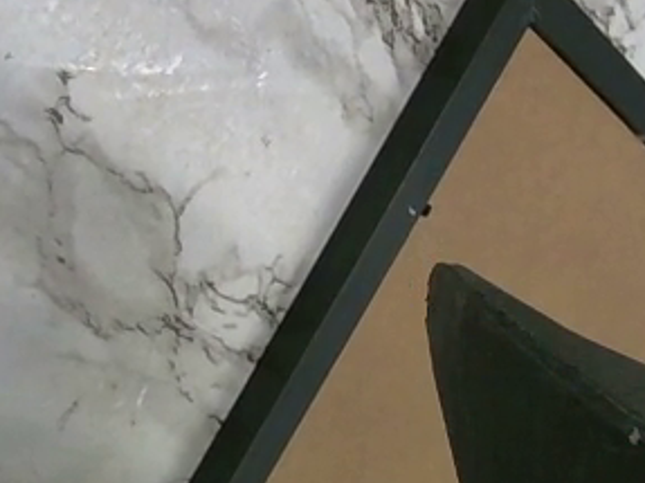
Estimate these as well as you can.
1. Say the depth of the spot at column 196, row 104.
around 23.6 centimeters
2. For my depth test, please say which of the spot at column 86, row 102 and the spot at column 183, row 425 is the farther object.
the spot at column 183, row 425
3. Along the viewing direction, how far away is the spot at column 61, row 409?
around 24.6 centimeters
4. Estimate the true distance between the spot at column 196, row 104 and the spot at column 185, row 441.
around 11.0 centimeters
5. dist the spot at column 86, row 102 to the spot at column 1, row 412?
around 8.8 centimeters
